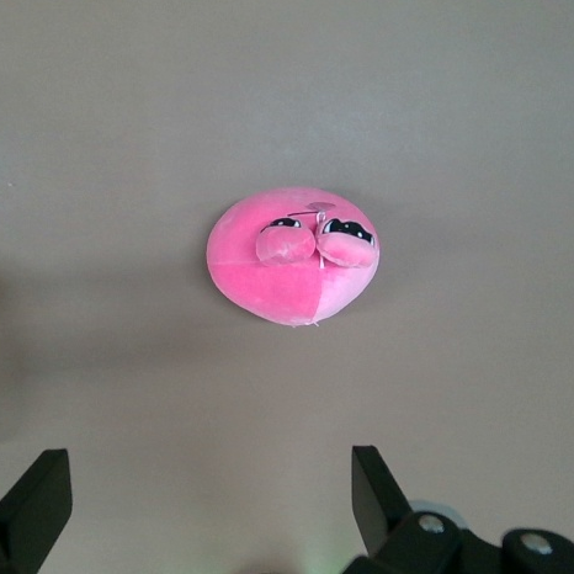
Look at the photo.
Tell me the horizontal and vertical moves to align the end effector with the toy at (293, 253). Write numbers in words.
right by two inches and up by two inches

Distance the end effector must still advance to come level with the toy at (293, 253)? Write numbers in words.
ten inches

